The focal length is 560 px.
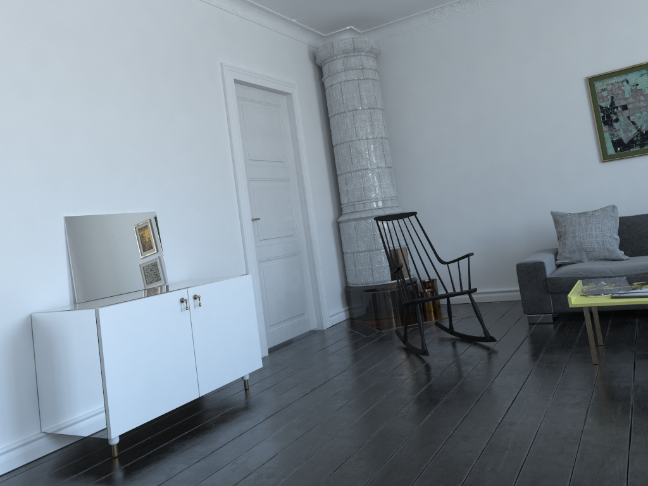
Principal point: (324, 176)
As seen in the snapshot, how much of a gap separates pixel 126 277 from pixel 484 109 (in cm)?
388

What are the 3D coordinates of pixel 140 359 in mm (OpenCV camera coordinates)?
(-938, 938, 2853)

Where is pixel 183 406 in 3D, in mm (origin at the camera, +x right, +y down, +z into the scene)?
(-865, 1419, 3437)

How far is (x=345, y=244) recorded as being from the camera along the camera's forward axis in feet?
19.1

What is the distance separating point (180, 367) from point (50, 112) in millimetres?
1658

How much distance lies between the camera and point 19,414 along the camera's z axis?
9.31 ft

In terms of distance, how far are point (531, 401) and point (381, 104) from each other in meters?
3.78

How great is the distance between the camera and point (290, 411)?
120 inches

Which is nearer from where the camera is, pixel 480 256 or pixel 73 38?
pixel 73 38

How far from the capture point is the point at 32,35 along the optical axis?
10.7ft

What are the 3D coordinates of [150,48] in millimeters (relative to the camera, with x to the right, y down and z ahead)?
(-1262, -934, 4062)

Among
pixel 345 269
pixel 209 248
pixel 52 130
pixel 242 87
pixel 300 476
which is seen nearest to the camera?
pixel 300 476

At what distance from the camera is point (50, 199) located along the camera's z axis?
3180mm

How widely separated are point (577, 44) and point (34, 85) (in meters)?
4.63

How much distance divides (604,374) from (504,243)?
271 centimetres

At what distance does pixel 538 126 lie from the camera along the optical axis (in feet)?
17.9

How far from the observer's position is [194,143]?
429cm

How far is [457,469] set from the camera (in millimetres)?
2099

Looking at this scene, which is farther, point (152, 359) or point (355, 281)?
point (355, 281)

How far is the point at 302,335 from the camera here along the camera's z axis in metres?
5.24

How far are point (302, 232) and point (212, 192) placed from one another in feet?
4.49

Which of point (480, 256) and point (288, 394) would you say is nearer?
point (288, 394)

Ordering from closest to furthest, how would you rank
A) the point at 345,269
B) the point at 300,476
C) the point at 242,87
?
the point at 300,476
the point at 242,87
the point at 345,269
